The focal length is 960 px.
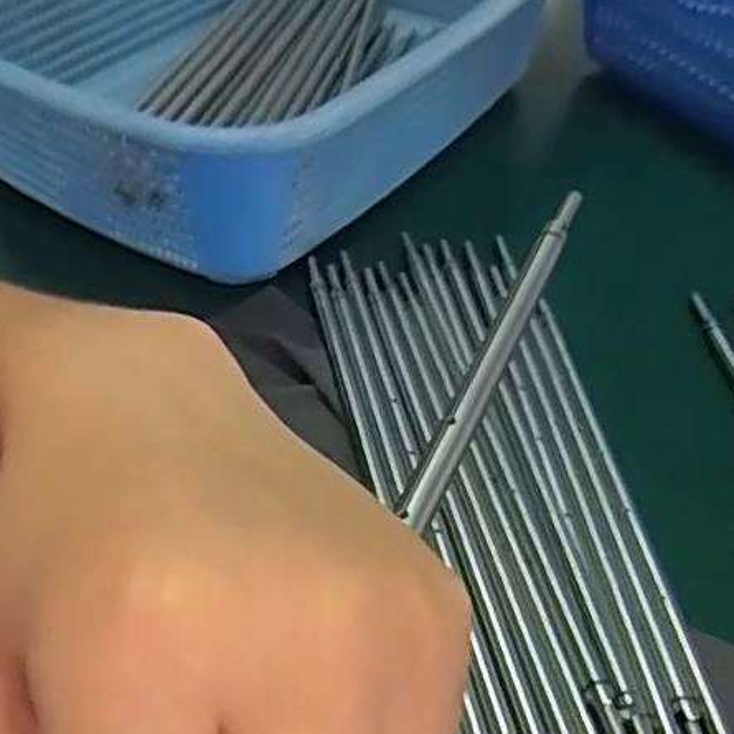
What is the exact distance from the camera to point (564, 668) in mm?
295

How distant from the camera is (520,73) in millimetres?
608

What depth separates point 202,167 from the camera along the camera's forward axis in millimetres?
389

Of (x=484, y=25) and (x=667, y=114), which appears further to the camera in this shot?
(x=667, y=114)

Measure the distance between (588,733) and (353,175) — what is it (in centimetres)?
27.4

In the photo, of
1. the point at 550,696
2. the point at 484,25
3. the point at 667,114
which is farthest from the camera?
the point at 667,114

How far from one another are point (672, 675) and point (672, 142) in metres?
0.36

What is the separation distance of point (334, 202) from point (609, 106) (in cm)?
23.0

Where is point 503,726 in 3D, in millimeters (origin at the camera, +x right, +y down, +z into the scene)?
(41, 109, 282)

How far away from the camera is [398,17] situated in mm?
635

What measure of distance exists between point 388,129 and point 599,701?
0.900 feet

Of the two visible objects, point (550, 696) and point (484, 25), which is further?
point (484, 25)

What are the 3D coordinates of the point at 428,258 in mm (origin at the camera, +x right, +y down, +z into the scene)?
(27, -49, 465)

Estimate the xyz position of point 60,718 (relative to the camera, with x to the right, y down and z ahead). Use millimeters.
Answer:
(-33, 38, 98)

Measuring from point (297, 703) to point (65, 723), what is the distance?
26 millimetres

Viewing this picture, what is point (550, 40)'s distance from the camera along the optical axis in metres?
0.60

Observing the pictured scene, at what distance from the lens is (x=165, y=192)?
41.1 centimetres

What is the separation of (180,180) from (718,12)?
0.31 m

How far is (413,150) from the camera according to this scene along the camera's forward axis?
513 millimetres

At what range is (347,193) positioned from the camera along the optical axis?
46.8cm

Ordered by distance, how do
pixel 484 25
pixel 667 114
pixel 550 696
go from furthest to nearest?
pixel 667 114
pixel 484 25
pixel 550 696

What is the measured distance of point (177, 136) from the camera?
0.38 metres
